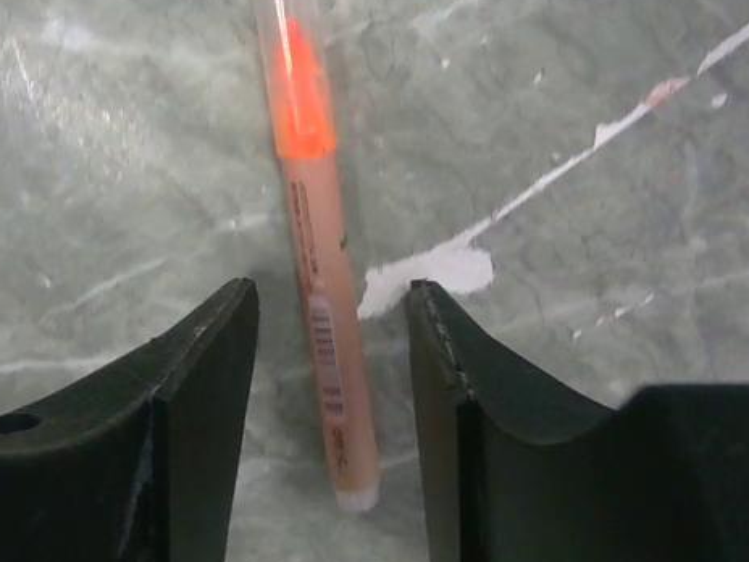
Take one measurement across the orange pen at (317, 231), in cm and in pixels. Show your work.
Actual size ≈ 1.1 cm
Opposite edges: (293, 235), (344, 228)
Size in pixels = √((344 - 293)² + (235 - 228)²) = 51 px
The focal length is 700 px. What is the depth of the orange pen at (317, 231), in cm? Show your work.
Distance from the camera = focal length · actual size / size in pixels = 700 · 1.1 / 51 = 15.1 cm
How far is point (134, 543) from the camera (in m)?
0.07
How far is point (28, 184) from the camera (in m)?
0.15
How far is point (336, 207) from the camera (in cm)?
14.6
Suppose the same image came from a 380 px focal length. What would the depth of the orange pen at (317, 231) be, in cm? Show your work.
Distance from the camera = focal length · actual size / size in pixels = 380 · 1.1 / 51 = 8.2 cm
